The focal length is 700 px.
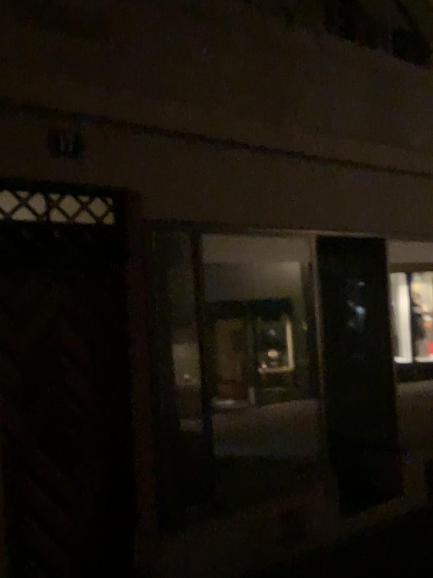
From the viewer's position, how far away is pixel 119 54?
412 cm

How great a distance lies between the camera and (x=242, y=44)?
4994 millimetres

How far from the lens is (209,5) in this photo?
476 cm

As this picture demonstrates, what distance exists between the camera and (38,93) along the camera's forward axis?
363 cm

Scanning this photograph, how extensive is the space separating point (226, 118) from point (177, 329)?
1486mm

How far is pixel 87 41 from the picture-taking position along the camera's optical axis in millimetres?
3957

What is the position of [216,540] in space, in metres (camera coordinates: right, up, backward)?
(0.00, -1.62, -4.49)

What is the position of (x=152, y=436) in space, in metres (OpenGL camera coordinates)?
(-0.39, -0.89, -4.21)

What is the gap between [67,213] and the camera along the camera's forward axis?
417cm

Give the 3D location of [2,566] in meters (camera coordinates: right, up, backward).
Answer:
(-1.08, -1.40, -3.49)

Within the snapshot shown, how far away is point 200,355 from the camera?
4.52 m

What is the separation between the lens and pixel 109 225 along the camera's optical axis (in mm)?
4332

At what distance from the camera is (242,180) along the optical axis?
15.9ft
